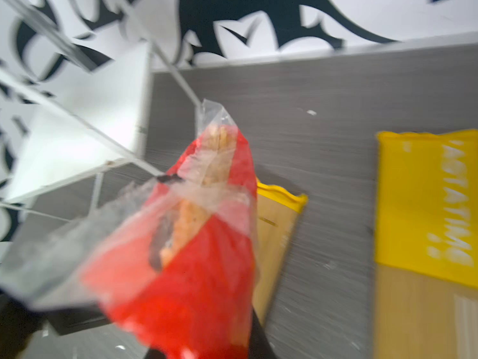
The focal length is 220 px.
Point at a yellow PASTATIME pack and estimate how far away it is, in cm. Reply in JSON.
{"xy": [434, 228], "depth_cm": 21.3}
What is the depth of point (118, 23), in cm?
54.5
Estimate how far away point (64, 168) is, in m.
0.31
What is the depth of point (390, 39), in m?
0.35
